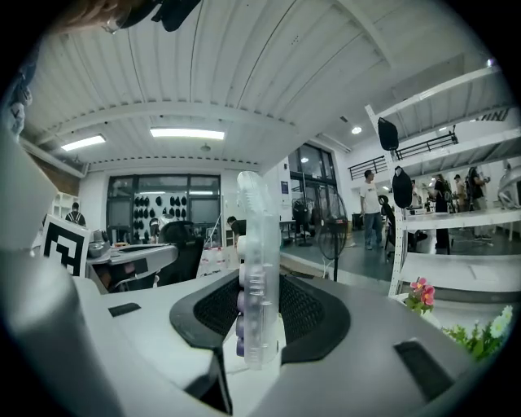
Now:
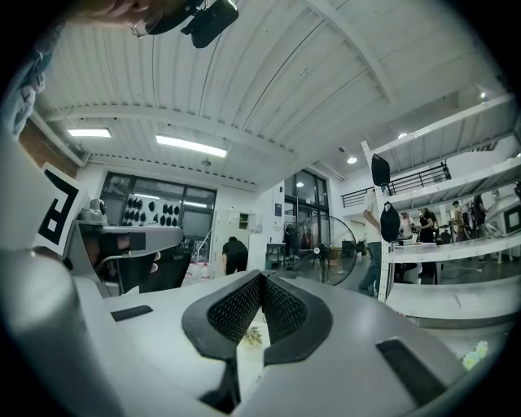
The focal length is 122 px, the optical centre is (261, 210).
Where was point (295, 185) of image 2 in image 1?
[300, 160]
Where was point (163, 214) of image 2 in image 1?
[171, 207]
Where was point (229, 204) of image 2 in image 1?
[235, 187]
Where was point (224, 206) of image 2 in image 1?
[230, 190]
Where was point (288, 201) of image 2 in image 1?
[294, 178]
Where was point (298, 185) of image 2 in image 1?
[302, 160]
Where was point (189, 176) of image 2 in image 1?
[190, 165]
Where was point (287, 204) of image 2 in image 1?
[294, 181]
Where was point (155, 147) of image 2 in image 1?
[152, 142]
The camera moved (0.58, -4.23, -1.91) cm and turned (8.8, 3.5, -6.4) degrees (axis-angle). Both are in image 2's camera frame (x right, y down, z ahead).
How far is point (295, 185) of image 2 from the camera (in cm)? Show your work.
Same point in image 1: (300, 160)
Lens distortion: small
Without the rotation = (300, 160) rotated by (-8.8, -3.5, 6.4) degrees = (294, 185)
Disparity in x = 294 - 295 = -1 px, too small to triangulate
Depth ~ 544.0 cm
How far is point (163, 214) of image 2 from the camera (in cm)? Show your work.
Same point in image 1: (171, 207)
Lens distortion: too large to triangulate
Depth ~ 282.5 cm
